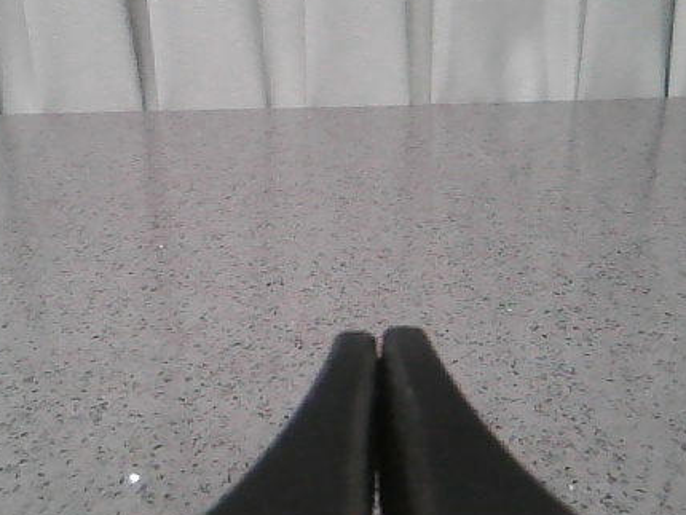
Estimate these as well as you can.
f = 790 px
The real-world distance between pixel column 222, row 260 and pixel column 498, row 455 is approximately 0.35m.
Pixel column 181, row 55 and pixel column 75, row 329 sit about 0.39m from each other.
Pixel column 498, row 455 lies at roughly 0.08m from the camera.
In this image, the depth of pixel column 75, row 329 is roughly 0.37m.
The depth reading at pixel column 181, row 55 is 0.69m.
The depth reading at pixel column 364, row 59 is 0.70m.
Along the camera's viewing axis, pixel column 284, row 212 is 0.48m out.
